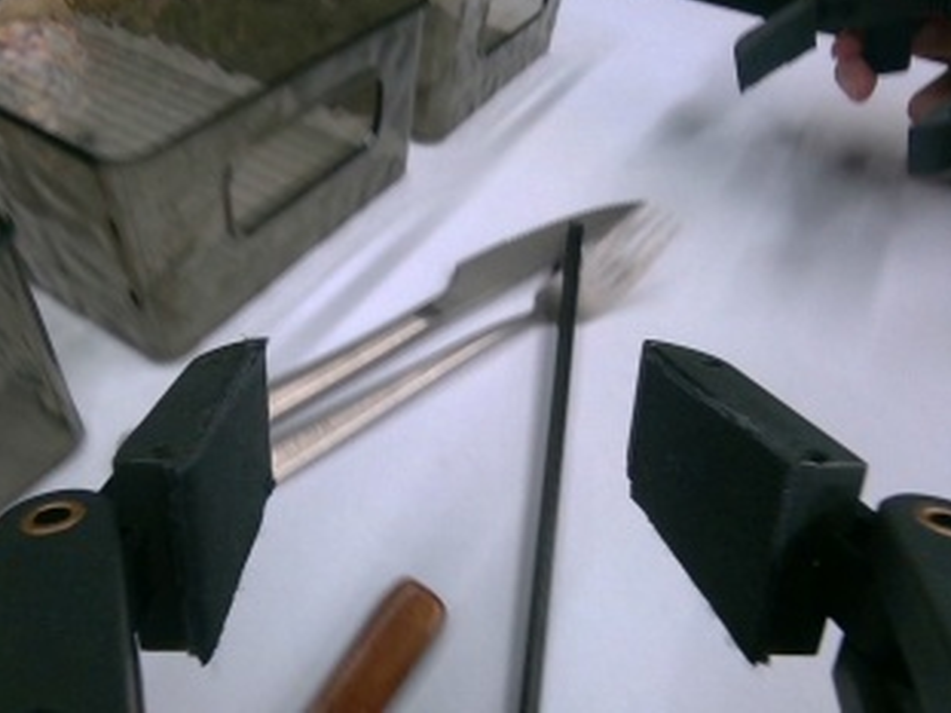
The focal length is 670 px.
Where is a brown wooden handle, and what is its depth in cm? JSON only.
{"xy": [405, 622], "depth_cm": 16.3}
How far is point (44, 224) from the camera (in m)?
0.201
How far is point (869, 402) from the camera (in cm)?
23.5
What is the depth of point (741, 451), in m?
0.075
